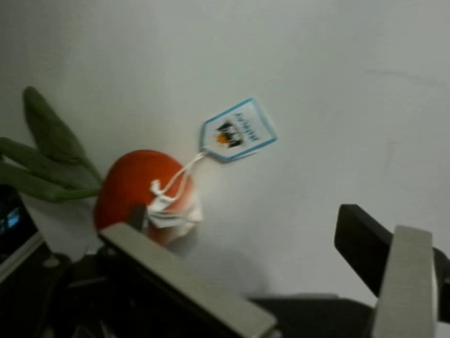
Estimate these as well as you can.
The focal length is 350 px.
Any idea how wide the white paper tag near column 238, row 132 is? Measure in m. 0.035 metres
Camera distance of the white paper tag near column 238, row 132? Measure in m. 0.242 metres
